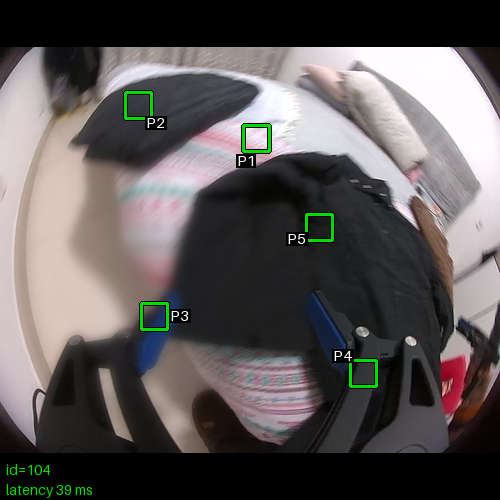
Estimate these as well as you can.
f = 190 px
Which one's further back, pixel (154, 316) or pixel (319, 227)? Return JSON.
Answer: {"answer": "pixel (319, 227)"}
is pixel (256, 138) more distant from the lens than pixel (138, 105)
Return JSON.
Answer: {"answer": true}
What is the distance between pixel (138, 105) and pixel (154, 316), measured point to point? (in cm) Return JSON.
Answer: {"answer_cm": 41.4}
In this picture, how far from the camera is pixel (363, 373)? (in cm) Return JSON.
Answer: {"answer_cm": 4.6}
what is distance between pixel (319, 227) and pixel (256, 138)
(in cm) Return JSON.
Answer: {"answer_cm": 29.9}
